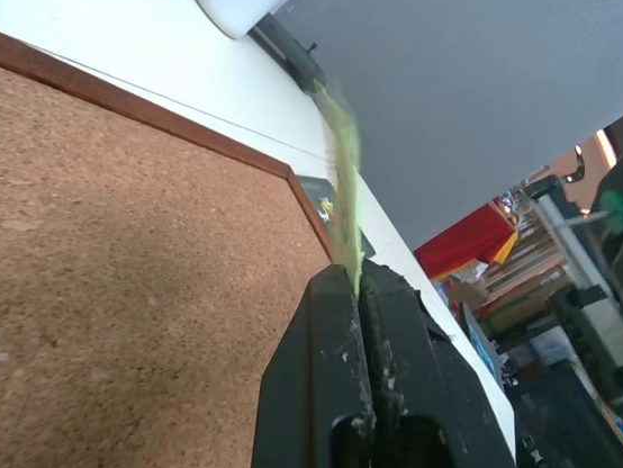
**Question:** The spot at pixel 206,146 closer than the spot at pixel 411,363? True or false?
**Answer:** false

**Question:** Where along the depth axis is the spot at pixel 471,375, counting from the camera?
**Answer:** 65 mm

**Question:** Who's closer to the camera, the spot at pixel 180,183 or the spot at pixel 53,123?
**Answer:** the spot at pixel 53,123

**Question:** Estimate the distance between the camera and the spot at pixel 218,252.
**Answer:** 203 mm

